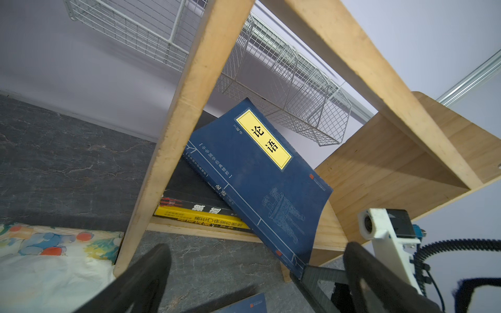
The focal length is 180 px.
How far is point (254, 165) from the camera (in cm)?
22.1
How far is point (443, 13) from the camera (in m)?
0.46
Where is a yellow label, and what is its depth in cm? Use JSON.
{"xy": [258, 132], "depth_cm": 25.0}
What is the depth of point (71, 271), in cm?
22.8
